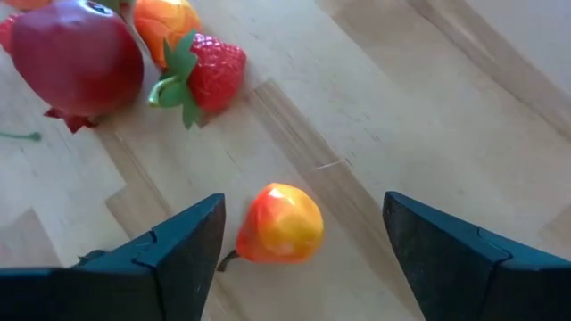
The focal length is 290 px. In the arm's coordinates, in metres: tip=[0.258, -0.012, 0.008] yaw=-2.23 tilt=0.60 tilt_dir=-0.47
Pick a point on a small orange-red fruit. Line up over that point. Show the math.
Small orange-red fruit: pixel (281, 222)
Spot straight below the gripper: (311, 208)
Error right in the picture ≈ -0.010 m
Error up in the picture ≈ -0.005 m
Picture right, in the arm's axes = (cos(yaw), sin(yaw)) = (cos(-2.23), sin(-2.23)) = (-0.612, -0.790)
Picture up, in the arm's axes = (-sin(yaw), cos(yaw)) = (0.790, -0.612)
Move = error right × picture right + error up × picture up = -0.010 × (-0.612, -0.790) + (-0.005) × (0.790, -0.612) = (0.002, 0.011) m
New position = tip + move = (0.258, -0.012) + (0.002, 0.011) = (0.260, -0.001) m
Length of the move = √(0.002² + 0.011²) = 0.011 m
Lined up before the move (within 0.02 m)? 0.011 < 0.02, so yes
